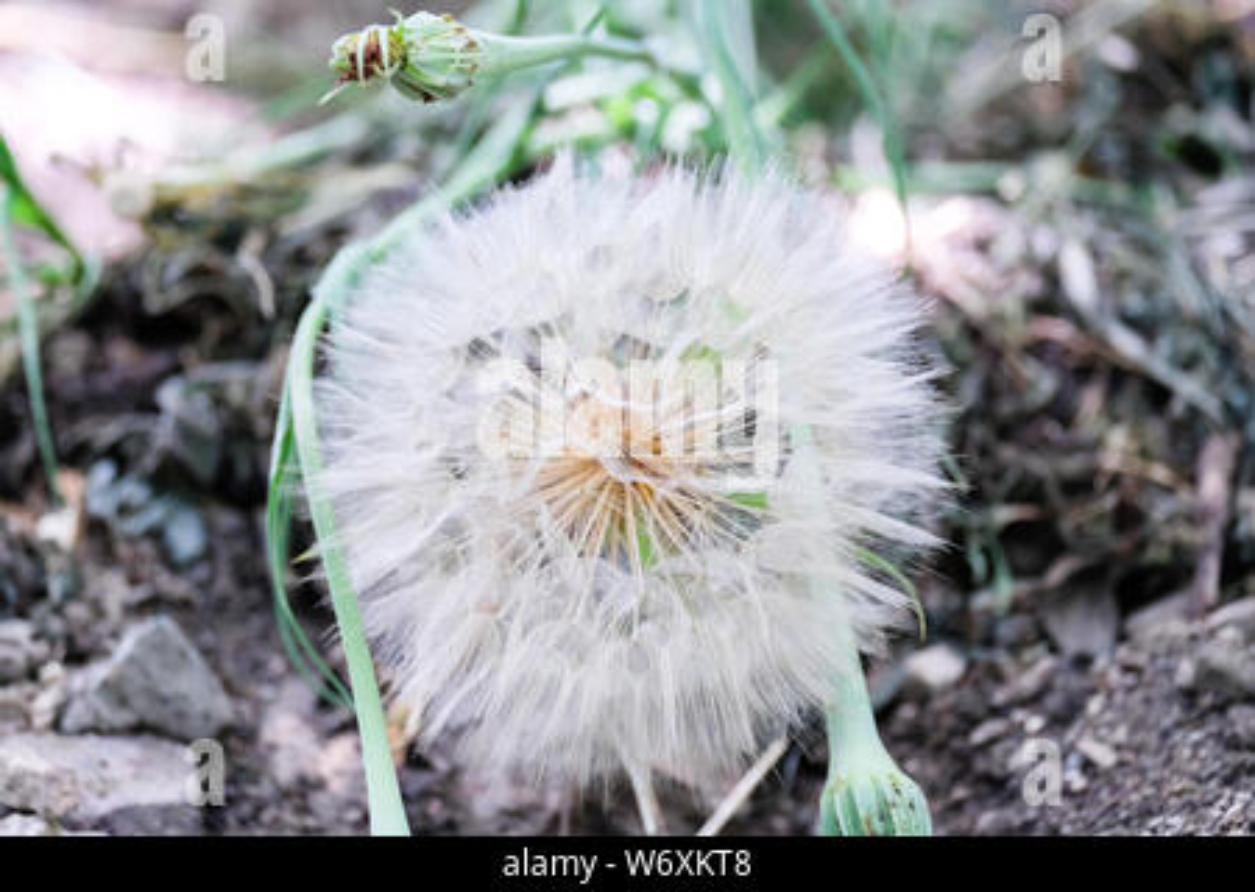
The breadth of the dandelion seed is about 0.080 meters.
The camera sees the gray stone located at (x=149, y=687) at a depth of 0.312 meters.
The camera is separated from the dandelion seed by 0.274 meters.
